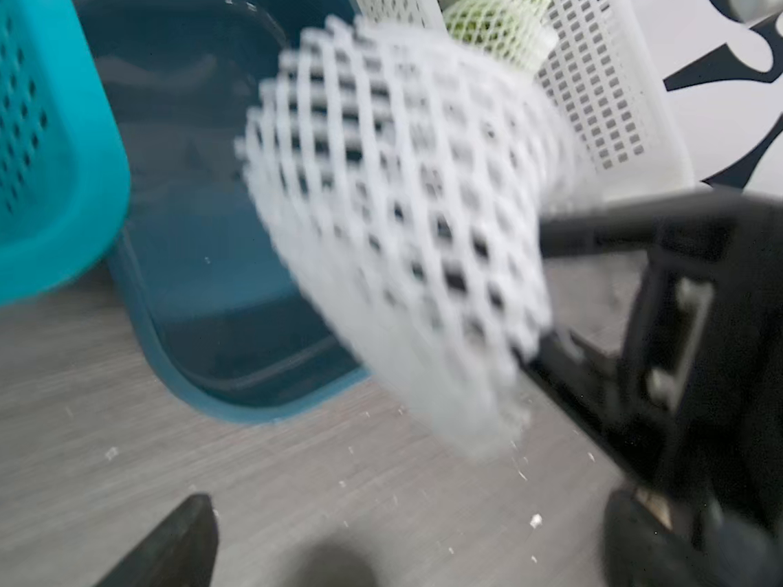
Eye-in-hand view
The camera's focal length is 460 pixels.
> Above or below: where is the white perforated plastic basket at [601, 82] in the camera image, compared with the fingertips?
above
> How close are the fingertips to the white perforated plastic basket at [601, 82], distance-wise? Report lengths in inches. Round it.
17 inches
